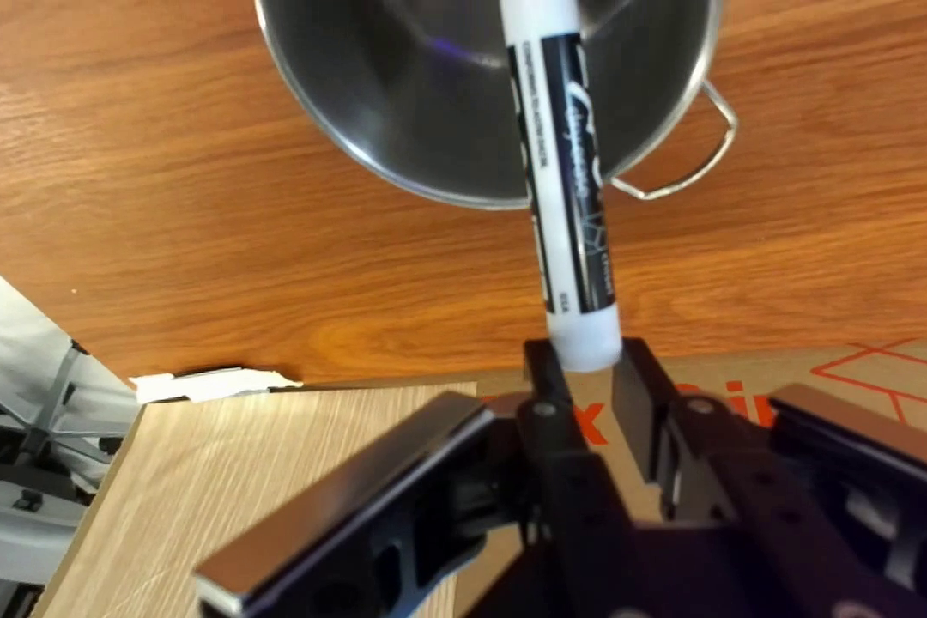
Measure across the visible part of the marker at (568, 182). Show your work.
True size ≈ 1.7 cm
Opposite edges: (528, 188), (600, 178)
Size in the image = √((600 − 528)² + (188 − 178)²) = 73 px
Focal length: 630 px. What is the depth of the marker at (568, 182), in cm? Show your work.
Depth = focal length × true size / size in the image = 630 × 1.7 / 73 = 14.7 cm
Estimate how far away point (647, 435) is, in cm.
14.1
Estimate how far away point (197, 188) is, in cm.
27.1
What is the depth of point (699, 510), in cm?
11.0
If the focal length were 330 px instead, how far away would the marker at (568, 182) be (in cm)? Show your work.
Depth = focal length × true size / size in the image = 330 × 1.7 / 73 = 7.7 cm
